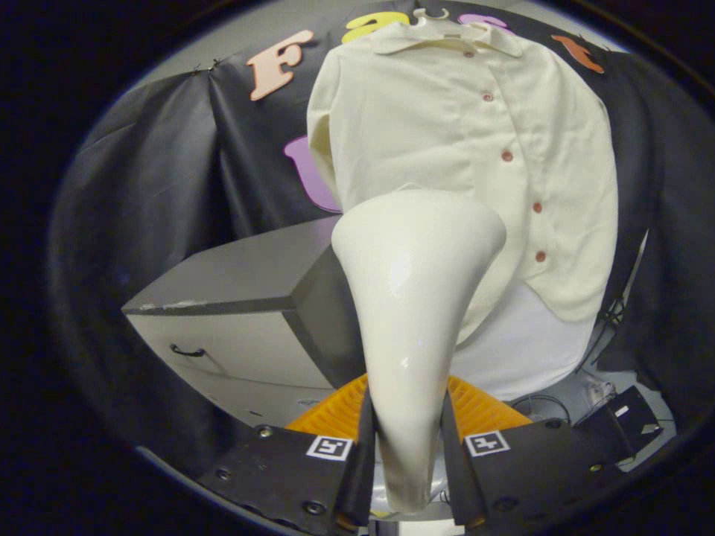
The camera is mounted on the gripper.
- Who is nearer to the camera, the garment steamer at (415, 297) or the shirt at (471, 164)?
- The nearer one is the garment steamer.
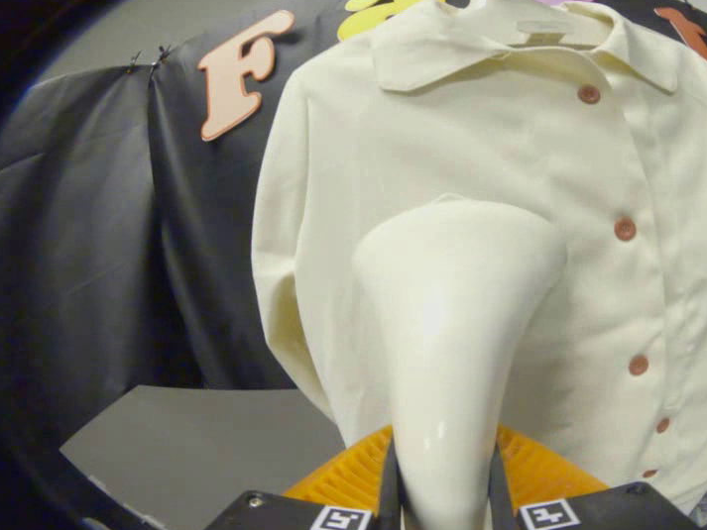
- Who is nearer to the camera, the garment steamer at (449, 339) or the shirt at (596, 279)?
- The nearer one is the garment steamer.
